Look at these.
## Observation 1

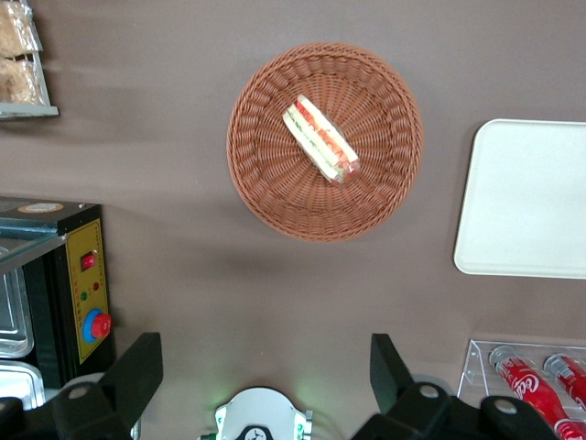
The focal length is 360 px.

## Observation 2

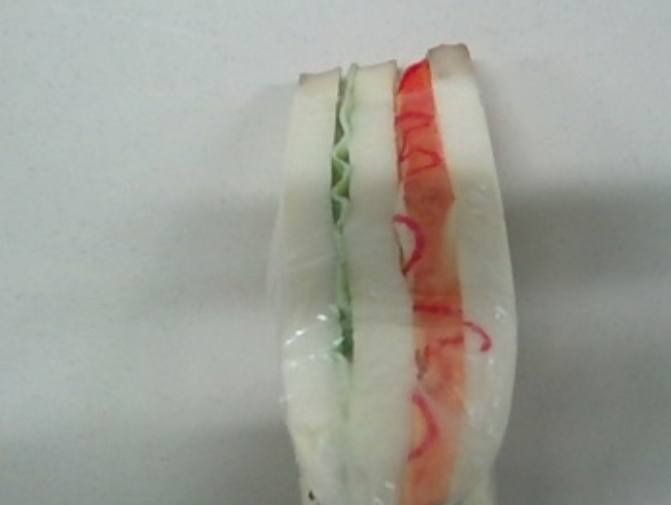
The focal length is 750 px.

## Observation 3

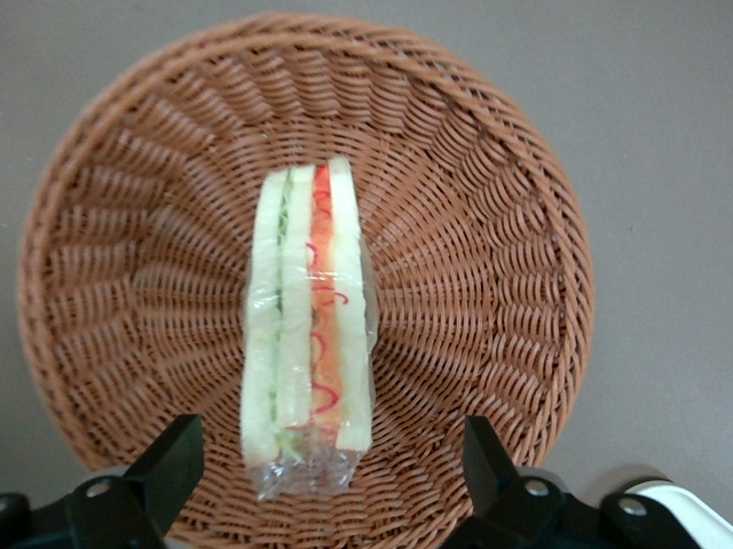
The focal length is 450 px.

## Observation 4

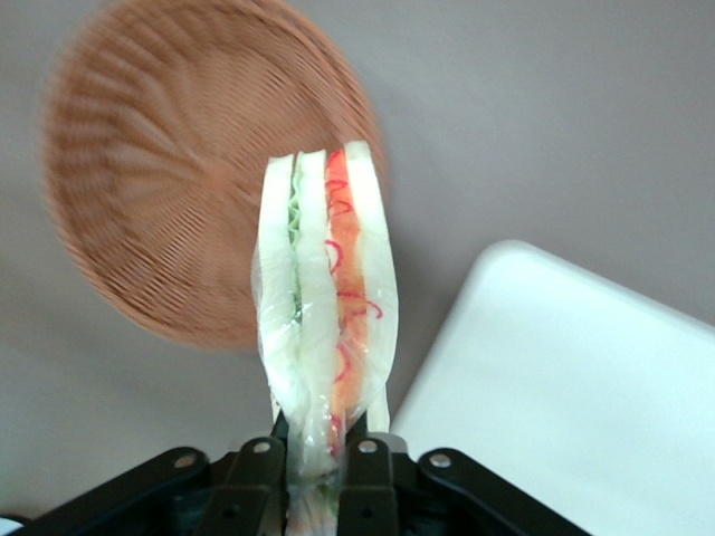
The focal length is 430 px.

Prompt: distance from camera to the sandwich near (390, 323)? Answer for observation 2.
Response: 14.1 cm

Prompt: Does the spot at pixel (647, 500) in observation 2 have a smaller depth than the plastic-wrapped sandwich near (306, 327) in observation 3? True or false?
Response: False

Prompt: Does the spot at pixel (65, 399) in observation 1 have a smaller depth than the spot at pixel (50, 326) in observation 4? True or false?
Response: True

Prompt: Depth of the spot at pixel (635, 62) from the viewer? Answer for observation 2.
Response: 20.8 cm

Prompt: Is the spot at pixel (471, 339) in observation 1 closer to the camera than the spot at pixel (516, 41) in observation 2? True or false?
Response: False

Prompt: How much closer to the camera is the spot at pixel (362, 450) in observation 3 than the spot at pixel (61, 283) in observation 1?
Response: 36.6 cm

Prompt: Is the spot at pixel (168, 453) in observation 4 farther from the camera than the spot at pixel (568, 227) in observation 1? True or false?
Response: False

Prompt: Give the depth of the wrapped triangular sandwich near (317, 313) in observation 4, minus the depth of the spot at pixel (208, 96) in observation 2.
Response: -7.4 cm

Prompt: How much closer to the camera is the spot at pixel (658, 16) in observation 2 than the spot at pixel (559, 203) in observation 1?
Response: 39.3 cm

